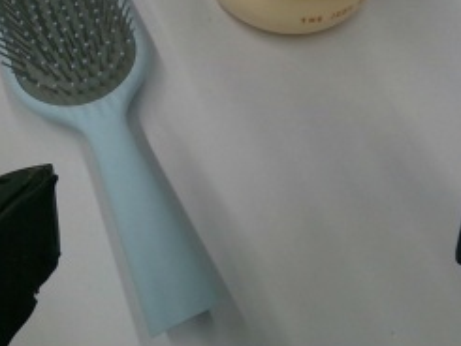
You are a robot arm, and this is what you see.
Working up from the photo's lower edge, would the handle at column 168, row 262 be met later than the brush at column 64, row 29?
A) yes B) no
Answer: B
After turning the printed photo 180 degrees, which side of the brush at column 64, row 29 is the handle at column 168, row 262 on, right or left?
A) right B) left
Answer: B
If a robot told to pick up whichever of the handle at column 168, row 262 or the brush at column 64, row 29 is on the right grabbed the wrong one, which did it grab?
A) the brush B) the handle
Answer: A
